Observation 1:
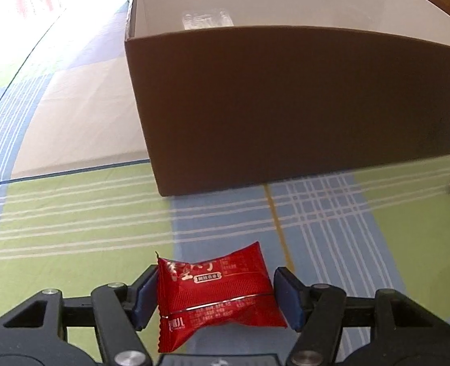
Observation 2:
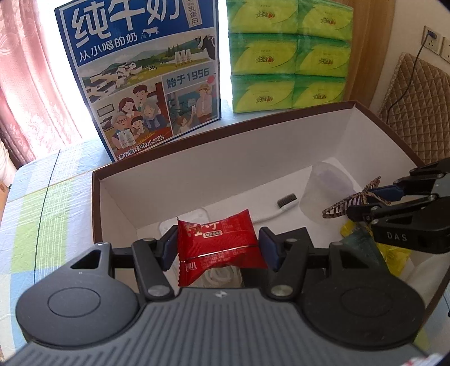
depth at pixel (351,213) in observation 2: 0.19m
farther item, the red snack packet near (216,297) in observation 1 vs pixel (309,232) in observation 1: pixel (309,232) in observation 1
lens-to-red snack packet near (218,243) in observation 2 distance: 0.13m
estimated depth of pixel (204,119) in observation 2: 0.37m
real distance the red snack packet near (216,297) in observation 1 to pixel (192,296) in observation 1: 0.01m
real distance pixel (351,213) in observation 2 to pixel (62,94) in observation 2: 1.36m
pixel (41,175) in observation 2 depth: 0.32m
